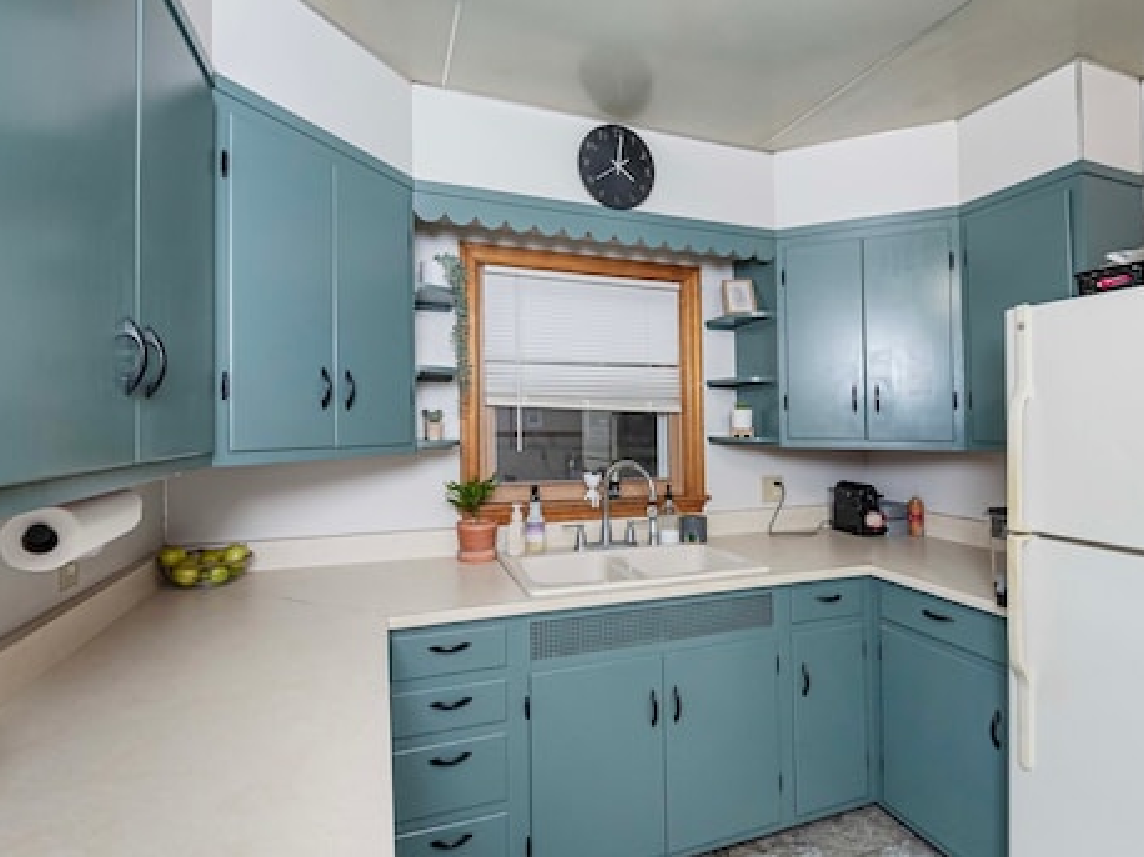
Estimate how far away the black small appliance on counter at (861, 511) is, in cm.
258.4
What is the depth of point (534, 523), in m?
2.207
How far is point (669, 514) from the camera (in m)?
2.445
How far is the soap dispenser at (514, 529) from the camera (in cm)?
218.6
